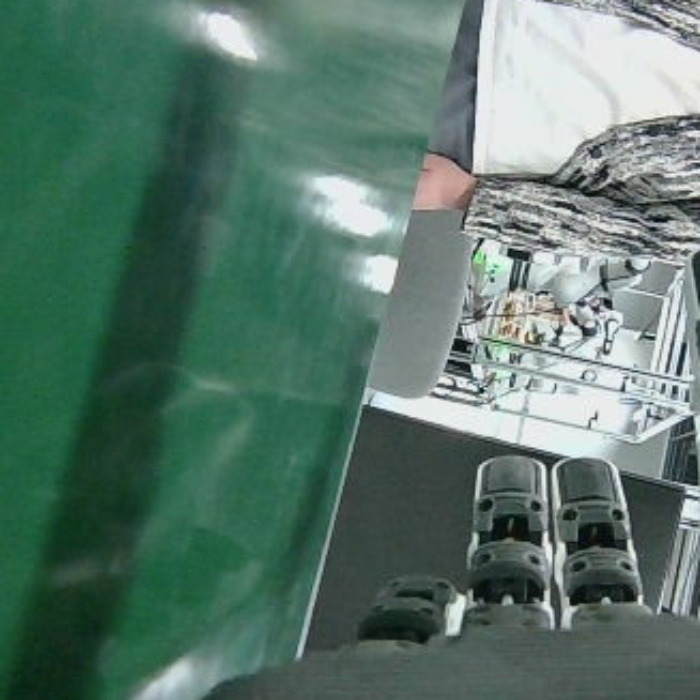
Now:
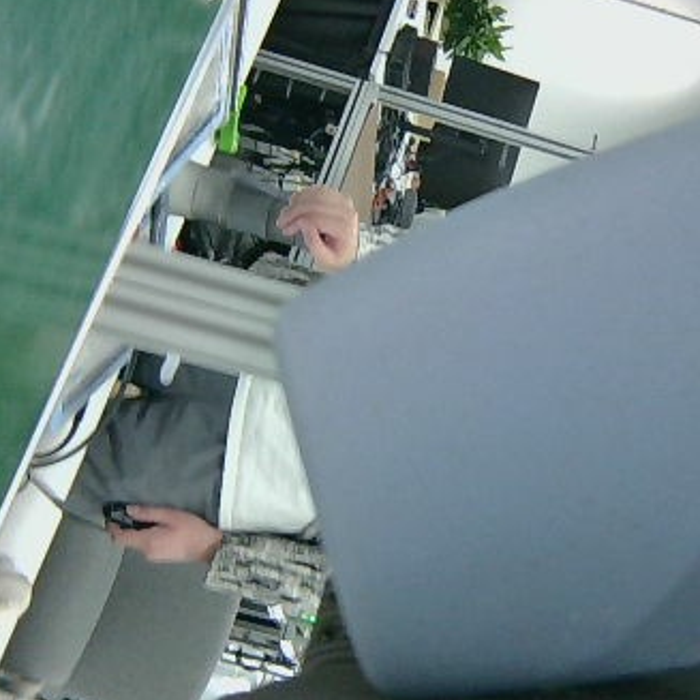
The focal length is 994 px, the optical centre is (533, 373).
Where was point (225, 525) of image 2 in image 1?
[479, 168]
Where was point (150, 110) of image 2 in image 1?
out of view
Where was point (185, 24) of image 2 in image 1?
out of view
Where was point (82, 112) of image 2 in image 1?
out of view
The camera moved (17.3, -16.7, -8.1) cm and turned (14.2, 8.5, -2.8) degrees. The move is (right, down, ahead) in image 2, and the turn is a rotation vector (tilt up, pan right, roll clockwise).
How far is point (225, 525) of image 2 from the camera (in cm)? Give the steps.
In image 1: (479, 168)
Lens distortion: small
Corrected for the turn = (479, 168) rotated by (-14.2, -8.5, 2.8) degrees = (335, 410)
Disparity in y = 410 - 525 = -115 px
Pixels from centre = 410 - 373 = 37 px
Depth = (focal length * move down - pixels from centre * move ahead) / disparity = (994 * (-16.7) - 37 * (-8.1)) / (-115) = (-16599.8 - (-299.7)) / (-115) = -16300.1 / (-115) = 141.7 cm
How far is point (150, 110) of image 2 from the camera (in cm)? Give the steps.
In image 1: out of view, so can't triangulate
Depth by eye ≈ 43.7 cm
